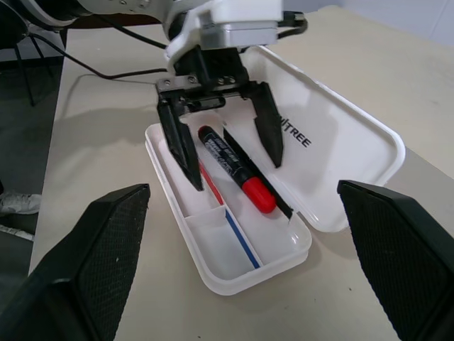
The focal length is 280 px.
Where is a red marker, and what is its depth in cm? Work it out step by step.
Pixel: (236, 170)
Edges: (229, 176), (243, 164)
Span in the image = √((243 − 229)² + (176 − 164)²) = 18 px
Physical span ≈ 1.7 cm
Depth = focal length × physical span / span in the image = 280 × 1.7 / 18 = 26.4 cm
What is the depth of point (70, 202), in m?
0.25
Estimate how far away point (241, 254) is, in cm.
21.2
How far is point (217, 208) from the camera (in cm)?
22.5
